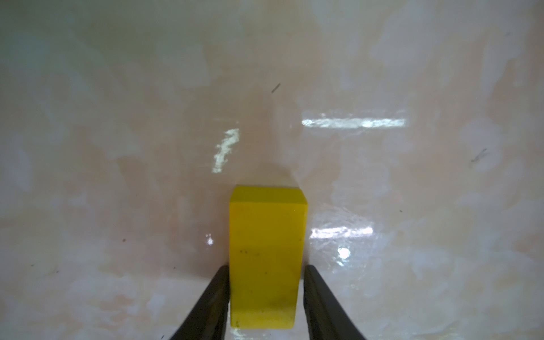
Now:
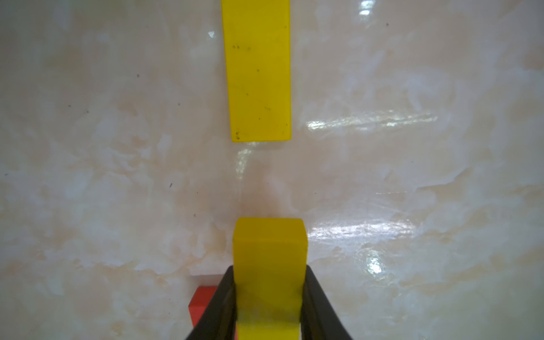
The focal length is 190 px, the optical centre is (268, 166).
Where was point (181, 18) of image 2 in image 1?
[178, 178]
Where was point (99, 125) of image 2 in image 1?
[74, 278]
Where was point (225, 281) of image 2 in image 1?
on the gripper
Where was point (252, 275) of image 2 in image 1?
moved
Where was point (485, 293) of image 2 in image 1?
out of view
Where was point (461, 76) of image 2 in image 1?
[460, 251]
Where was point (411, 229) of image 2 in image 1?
out of view
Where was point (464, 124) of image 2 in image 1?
[457, 286]
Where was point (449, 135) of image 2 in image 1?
[443, 294]
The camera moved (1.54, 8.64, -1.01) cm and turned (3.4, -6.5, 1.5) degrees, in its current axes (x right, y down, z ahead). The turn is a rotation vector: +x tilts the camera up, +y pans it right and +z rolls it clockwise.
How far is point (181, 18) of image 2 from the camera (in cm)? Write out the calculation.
In image 1: (178, 178)
Lens distortion: small, but non-square pixels can throw off triangulation
Estimated depth ≈ 10.2 cm
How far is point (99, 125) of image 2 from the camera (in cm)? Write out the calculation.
In image 1: (74, 278)
Lens distortion: small, but non-square pixels can throw off triangulation
Estimated depth ≈ 11.6 cm
